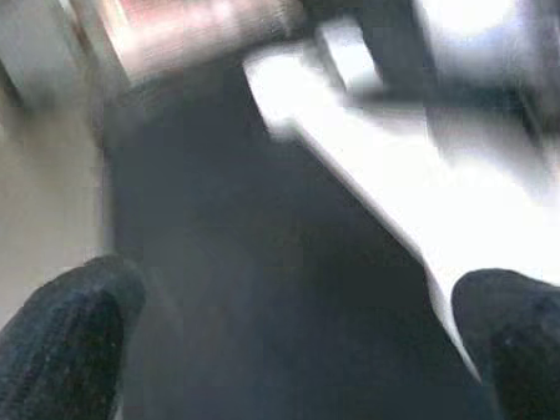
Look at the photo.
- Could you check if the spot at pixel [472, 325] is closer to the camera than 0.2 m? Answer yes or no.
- Yes.
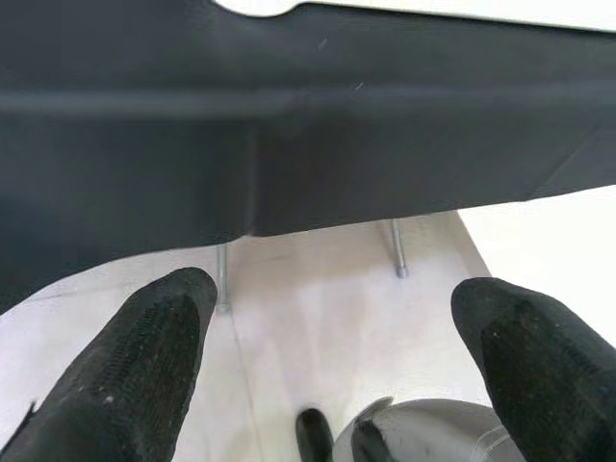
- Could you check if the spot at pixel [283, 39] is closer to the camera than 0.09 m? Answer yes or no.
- No.
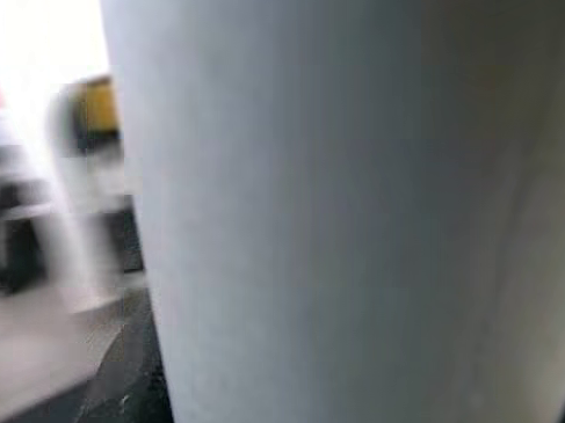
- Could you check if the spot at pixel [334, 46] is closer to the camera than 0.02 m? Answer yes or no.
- No.
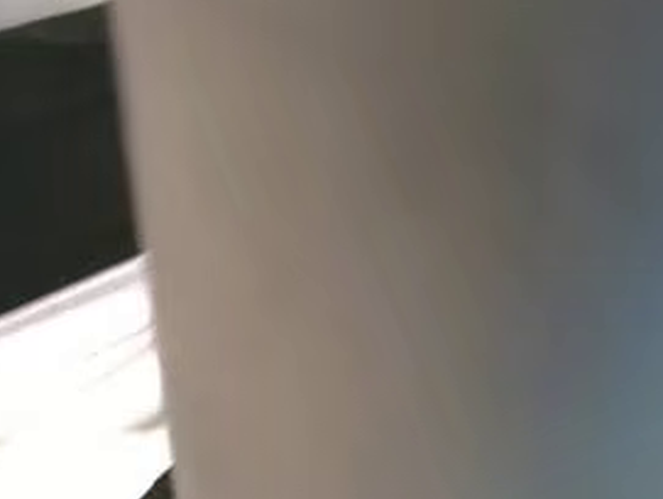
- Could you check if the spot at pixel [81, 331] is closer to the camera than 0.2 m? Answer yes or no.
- No.
